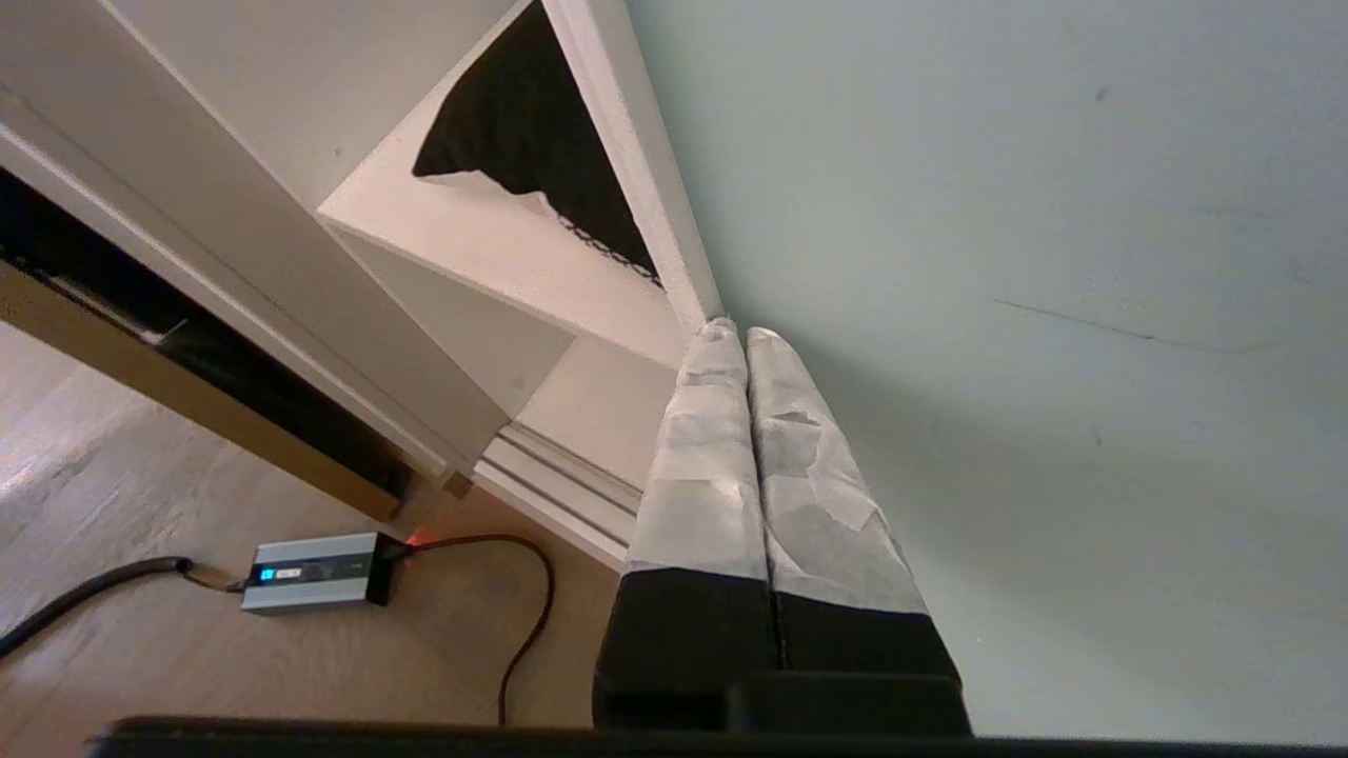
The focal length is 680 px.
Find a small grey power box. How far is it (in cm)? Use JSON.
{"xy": [324, 572], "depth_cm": 101.5}
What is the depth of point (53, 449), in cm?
137.1
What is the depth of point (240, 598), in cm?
108.8
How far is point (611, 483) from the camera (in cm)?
96.5
